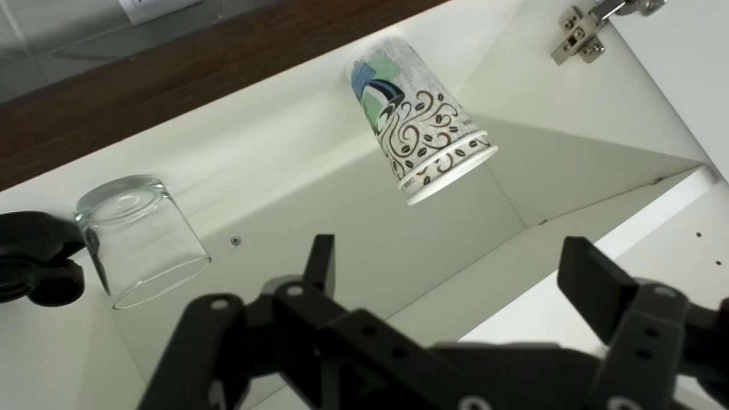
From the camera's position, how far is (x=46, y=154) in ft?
0.890

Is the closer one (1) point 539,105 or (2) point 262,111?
(2) point 262,111

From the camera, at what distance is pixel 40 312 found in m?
0.399

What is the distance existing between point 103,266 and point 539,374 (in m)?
0.340

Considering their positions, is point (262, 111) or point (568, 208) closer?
point (262, 111)

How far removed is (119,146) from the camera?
28.8 cm

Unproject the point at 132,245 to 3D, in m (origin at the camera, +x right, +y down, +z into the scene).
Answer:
(-0.194, 0.032, 0.345)

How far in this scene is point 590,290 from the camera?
0.137 m

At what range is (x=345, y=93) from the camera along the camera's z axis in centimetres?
40.9

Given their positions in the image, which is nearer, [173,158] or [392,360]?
[392,360]

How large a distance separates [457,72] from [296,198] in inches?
11.16

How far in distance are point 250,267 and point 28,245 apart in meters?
0.301

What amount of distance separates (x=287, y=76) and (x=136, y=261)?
0.616 ft

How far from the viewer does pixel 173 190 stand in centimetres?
40.4

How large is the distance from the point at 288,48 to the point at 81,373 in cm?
36.9

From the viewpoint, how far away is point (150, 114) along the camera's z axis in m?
0.289

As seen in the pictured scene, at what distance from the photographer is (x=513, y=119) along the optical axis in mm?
561

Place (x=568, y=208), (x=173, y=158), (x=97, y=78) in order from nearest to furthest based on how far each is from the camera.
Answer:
(x=97, y=78) → (x=173, y=158) → (x=568, y=208)

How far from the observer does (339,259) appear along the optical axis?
60.1 centimetres

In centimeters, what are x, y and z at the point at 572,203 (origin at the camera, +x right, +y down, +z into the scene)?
(26.3, -0.5, 53.7)

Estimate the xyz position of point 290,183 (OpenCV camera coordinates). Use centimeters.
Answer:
(-10.9, -3.3, 59.0)

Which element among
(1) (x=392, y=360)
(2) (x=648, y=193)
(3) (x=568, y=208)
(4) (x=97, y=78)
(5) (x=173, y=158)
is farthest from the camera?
(3) (x=568, y=208)

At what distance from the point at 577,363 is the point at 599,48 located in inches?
15.65
